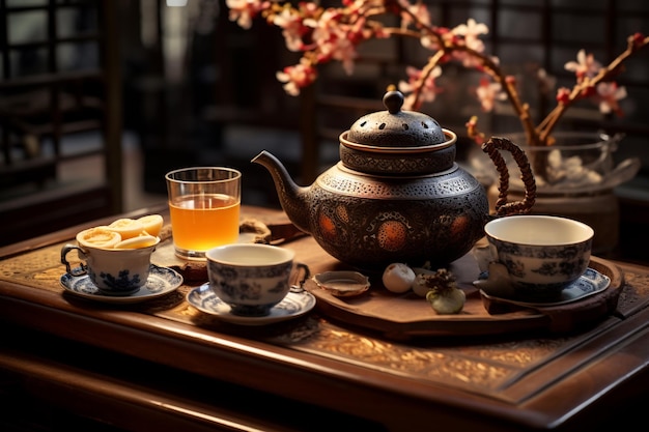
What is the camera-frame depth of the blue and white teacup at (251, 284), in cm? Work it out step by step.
Opposite edges: (207, 273), (310, 273)
Physical size parallel to the image plane ≈ 9.0 cm
Size in the image = 310 − 207 = 103 px
Focal length ≈ 1520 px
Depth = focal length × physical size ÷ size in the image = 1520 × 9.0 ÷ 103 = 132.8 cm
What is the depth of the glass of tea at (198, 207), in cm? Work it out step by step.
Opposite edges: (203, 167), (203, 259)
Physical size parallel to the image plane ≈ 9.3 cm
Size in the image = 259 − 167 = 92 px
Depth = focal length × physical size ÷ size in the image = 1520 × 9.3 ÷ 92 = 153.7 cm
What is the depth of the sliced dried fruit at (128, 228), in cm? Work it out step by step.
Opposite edges: (107, 226), (144, 232)
Physical size parallel to the image plane ≈ 3.6 cm
Size in the image = √((144 − 107)² + (232 − 226)²) = 37 px
Depth = focal length × physical size ÷ size in the image = 1520 × 3.6 ÷ 37 = 147.9 cm
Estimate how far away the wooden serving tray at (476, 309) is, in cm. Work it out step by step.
Opposite edges: (320, 311), (624, 281)
Physical size parallel to the image plane ≈ 27.2 cm
Size in the image = √((624 − 320)² + (311 − 281)²) = 305 px
Depth = focal length × physical size ÷ size in the image = 1520 × 27.2 ÷ 305 = 135.6 cm
